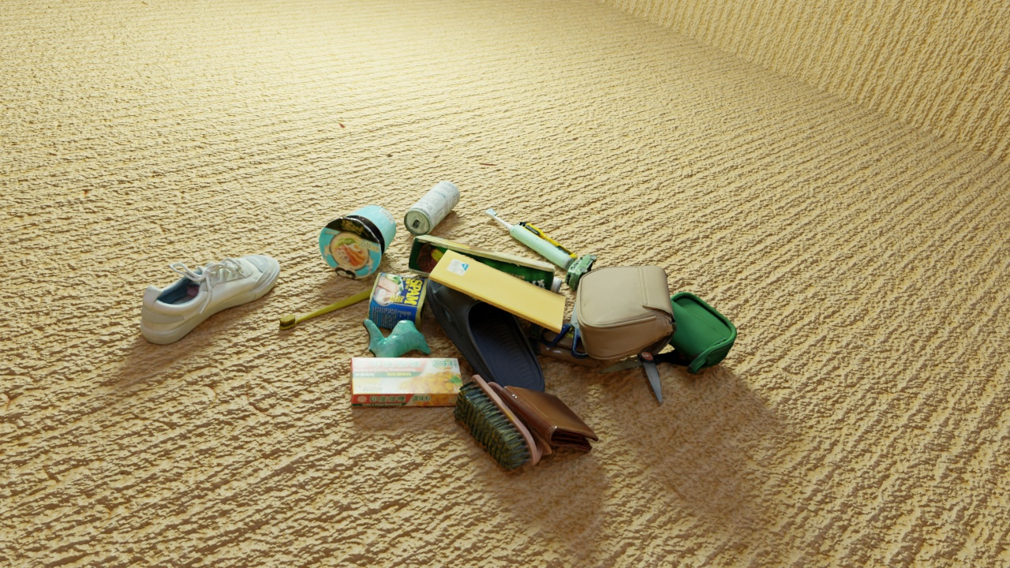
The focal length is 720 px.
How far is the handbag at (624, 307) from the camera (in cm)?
112.2
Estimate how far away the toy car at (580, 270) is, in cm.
132.8
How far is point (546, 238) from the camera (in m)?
1.416
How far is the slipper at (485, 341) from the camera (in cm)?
108.2
